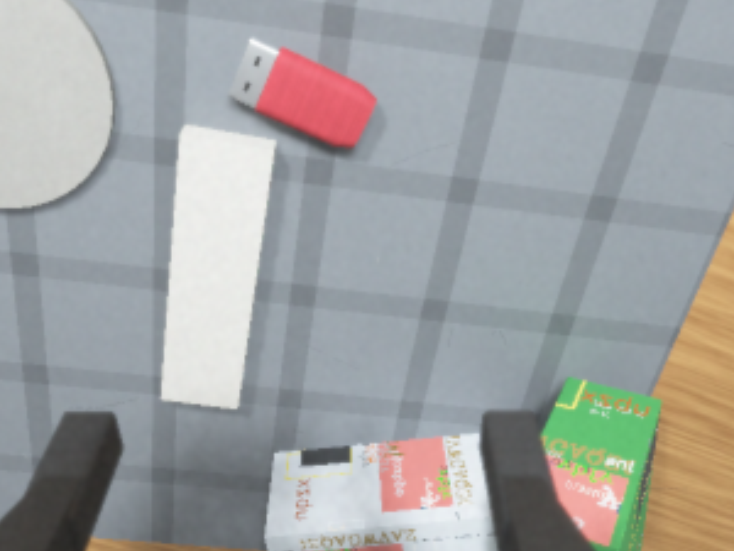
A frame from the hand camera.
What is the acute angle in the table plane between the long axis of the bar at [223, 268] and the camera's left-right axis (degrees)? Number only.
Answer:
79
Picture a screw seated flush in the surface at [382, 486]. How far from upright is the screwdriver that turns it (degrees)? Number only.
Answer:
90
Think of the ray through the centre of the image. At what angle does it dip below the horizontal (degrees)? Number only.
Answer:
59
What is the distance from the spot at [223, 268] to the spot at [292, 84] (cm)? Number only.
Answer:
7.2
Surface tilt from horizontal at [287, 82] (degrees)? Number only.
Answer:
1
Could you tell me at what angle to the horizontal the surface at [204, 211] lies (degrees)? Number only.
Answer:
0
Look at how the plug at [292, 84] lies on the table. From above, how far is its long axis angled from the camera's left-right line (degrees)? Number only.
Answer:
26
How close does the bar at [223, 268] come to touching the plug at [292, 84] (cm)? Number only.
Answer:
0.8
